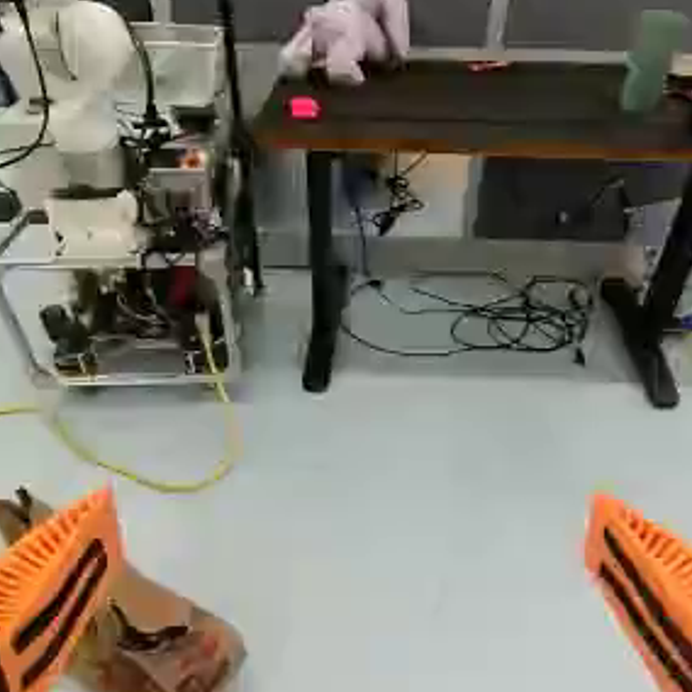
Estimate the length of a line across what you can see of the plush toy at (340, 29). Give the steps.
Real size ≈ 17.1 cm
Opposite edges: (316, 5), (373, 62)
Apparent size = sqrt((373 - 316)^2 + (62 - 5)^2) = 81 px
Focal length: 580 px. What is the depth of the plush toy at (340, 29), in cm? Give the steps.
Depth = focal length * real size / apparent size = 580 * 17.1 / 81 = 122.4 cm
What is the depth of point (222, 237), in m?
1.29
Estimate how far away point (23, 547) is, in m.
0.15
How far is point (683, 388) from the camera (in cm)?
153.4
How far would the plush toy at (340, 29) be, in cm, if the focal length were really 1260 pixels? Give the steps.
Depth = focal length * real size / apparent size = 1260 * 17.1 / 81 = 266.0 cm
